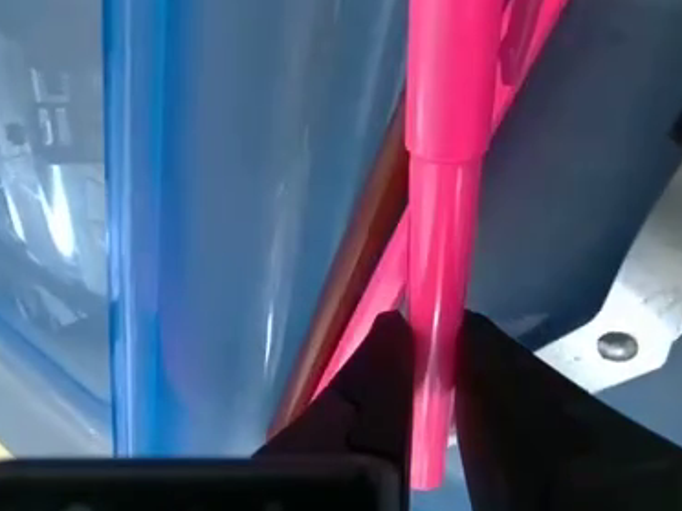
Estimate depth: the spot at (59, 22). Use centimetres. 13.4
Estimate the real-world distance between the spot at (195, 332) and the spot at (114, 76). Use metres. 0.065
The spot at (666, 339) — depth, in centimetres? 9.3
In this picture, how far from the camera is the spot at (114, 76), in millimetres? 133
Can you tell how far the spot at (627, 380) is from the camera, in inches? 4.0
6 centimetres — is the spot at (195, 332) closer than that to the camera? no
